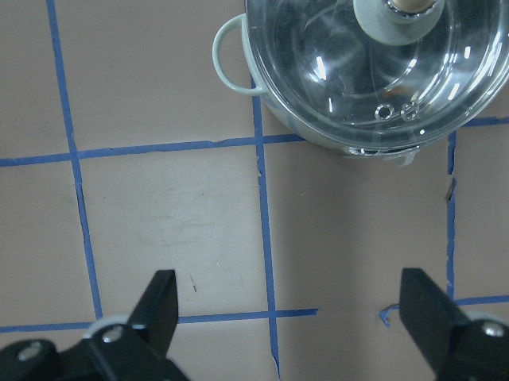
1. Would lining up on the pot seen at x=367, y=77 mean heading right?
yes
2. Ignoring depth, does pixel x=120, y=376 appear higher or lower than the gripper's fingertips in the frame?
Pixel x=120, y=376 is lower in the frame.
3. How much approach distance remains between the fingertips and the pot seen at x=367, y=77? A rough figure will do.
Roughly 28 cm ahead of the tips.
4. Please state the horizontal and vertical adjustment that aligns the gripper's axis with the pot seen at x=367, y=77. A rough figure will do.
You'd move 10 cm to the right and 11 cm up.
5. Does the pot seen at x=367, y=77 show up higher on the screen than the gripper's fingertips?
Yes.
